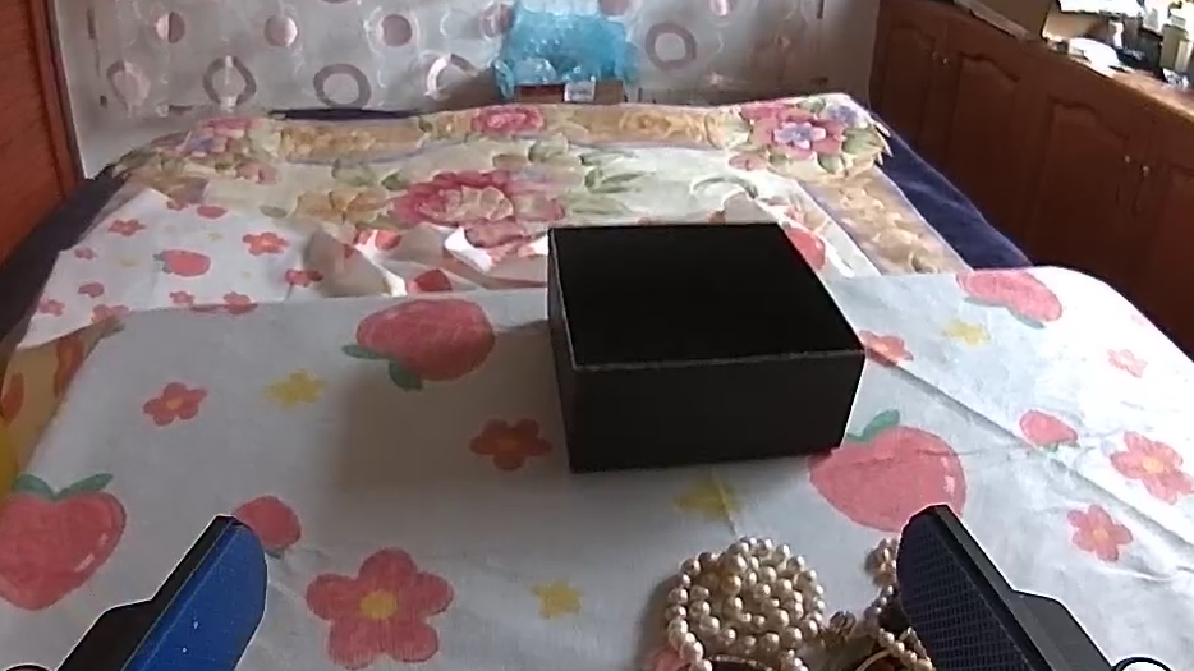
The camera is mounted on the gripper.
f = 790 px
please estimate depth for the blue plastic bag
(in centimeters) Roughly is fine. Its depth is about 211 centimeters.
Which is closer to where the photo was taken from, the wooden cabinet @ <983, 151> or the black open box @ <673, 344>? The black open box is the nearer one.
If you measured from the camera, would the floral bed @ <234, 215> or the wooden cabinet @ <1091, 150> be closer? Closer: the floral bed
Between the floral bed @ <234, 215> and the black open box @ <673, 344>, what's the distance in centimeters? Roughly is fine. About 90 centimeters, straight-line.
